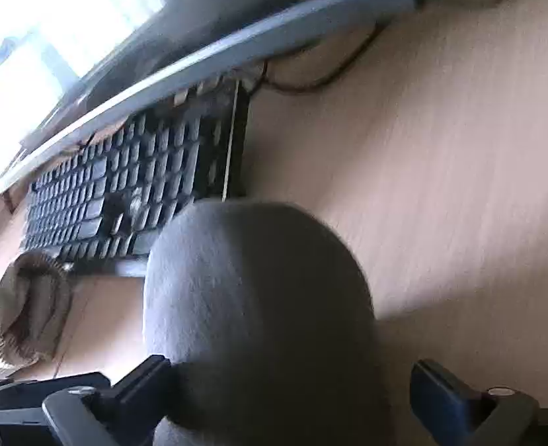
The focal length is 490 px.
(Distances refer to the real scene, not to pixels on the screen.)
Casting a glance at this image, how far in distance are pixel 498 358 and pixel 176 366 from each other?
0.12m

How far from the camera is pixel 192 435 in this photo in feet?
0.37

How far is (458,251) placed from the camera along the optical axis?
203mm

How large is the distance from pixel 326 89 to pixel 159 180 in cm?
13.7

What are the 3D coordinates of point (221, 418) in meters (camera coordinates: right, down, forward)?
(-0.013, 0.047, 0.111)

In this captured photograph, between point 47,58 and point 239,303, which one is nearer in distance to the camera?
point 239,303

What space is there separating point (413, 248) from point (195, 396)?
0.451 feet

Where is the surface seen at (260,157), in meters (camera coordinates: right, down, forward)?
(-0.010, -0.047, 0.353)

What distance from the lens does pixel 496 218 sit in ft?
0.65

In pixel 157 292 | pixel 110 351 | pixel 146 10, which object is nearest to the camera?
pixel 157 292

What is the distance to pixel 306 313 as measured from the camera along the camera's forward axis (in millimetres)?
125

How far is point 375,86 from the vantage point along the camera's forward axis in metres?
0.31

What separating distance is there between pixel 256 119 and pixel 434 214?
0.665 ft

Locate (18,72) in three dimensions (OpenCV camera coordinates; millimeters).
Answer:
(-205, -123, 346)

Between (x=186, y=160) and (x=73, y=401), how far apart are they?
0.838 feet

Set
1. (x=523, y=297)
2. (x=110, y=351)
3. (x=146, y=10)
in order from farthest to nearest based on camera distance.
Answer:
(x=110, y=351), (x=146, y=10), (x=523, y=297)

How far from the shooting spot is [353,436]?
113mm

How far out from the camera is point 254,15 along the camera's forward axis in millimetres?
203

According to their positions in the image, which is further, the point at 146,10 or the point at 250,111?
the point at 250,111

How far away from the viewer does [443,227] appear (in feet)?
0.70

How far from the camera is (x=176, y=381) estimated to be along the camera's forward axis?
0.12 metres

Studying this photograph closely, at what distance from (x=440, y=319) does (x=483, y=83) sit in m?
0.14

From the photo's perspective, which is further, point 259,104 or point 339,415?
point 259,104
